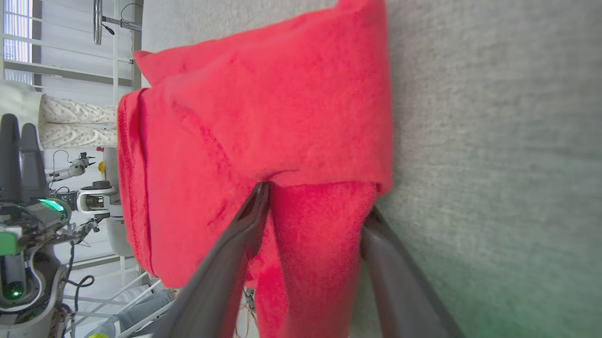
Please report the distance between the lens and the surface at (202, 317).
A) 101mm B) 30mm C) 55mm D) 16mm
C)
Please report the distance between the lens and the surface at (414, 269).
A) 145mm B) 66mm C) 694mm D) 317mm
B)
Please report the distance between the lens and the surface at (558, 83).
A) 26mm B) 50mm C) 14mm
B)
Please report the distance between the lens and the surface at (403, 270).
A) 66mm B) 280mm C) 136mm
A)
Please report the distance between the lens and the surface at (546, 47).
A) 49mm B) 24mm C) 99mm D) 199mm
A)
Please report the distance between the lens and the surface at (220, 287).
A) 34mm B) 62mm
B)
